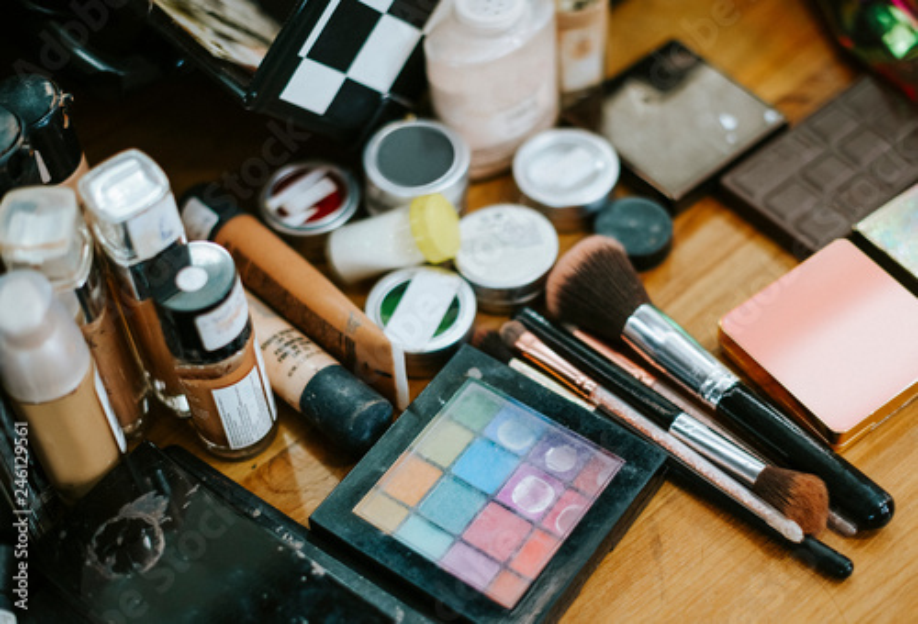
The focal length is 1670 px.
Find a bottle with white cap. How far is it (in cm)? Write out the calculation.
Pixel: (133, 248)
Edge pixels: (120, 155), (179, 415)
Size in the image = sqrt((179 - 120)**2 + (415 - 155)**2) = 267 px
Physical size ~ 9.1 cm
Depth = focal length * physical size / size in the image = 1670 * 9.1 / 267 = 56.9 cm
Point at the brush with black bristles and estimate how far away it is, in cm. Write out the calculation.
Pixel: (689, 364)
Edge pixels: (560, 261), (887, 522)
Size in the image = sqrt((887 - 560)**2 + (522 - 261)**2) = 418 px
Physical size ~ 16.2 cm
Depth = focal length * physical size / size in the image = 1670 * 16.2 / 418 = 64.7 cm
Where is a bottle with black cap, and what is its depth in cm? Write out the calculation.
Pixel: (213, 347)
Edge pixels: (182, 245), (248, 456)
Size in the image = sqrt((248 - 182)**2 + (456 - 245)**2) = 221 px
Physical size ~ 7.7 cm
Depth = focal length * physical size / size in the image = 1670 * 7.7 / 221 = 58.2 cm
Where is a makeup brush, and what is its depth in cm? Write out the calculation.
Pixel: (678, 454)
Edge pixels: (502, 329), (847, 575)
Size in the image = sqrt((847 - 502)**2 + (575 - 329)**2) = 424 px
Physical size ~ 15.8 cm
Depth = focal length * physical size / size in the image = 1670 * 15.8 / 424 = 62.2 cm
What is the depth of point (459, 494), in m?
0.611
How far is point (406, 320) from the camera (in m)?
0.672
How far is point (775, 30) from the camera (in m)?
0.780
